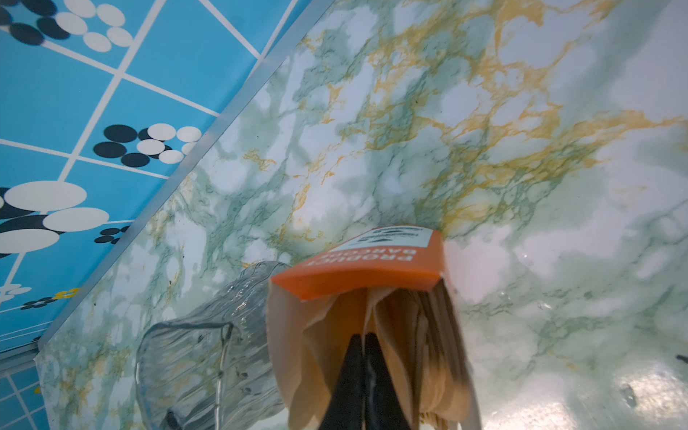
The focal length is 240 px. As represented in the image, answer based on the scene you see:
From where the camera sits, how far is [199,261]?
28.8cm

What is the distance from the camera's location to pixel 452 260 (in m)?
0.161

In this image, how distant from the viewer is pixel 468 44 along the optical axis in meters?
0.151

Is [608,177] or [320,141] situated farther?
[320,141]

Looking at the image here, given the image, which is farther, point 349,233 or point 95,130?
point 95,130

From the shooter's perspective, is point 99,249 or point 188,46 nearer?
point 188,46

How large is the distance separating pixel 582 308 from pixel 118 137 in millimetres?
416

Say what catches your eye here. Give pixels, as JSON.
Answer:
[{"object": "pitcher", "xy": [205, 354]}]

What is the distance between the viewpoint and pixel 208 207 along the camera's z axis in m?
0.277

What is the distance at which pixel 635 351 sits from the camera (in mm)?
119

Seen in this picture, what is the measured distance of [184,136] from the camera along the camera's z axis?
30.3cm

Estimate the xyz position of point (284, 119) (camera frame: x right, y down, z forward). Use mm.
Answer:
(-53, -82, 224)

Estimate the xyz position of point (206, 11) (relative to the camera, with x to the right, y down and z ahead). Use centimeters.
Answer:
(-11.3, -15.9, 20.7)

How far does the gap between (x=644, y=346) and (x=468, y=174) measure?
0.410ft

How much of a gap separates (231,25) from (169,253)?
24.9 cm

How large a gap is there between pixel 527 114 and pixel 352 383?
164 mm

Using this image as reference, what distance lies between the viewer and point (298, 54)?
21.4cm

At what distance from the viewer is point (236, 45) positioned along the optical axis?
0.239 meters
